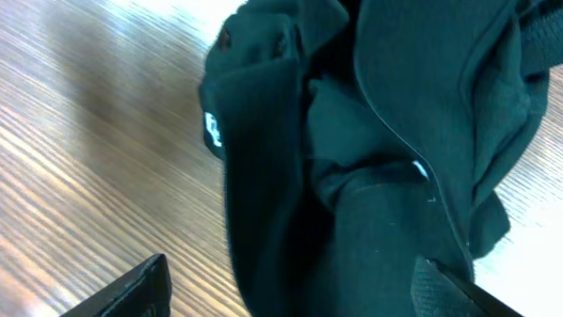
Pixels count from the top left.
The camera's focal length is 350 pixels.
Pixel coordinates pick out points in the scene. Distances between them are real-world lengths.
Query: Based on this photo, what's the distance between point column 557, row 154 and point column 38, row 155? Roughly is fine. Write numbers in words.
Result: Fifteen inches.
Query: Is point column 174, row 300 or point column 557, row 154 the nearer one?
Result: Point column 557, row 154.
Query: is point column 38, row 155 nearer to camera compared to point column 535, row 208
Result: No.
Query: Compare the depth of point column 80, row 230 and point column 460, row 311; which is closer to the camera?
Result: Point column 460, row 311.
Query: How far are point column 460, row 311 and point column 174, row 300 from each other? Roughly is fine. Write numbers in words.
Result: Ten inches.
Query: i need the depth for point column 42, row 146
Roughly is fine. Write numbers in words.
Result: Eleven inches.
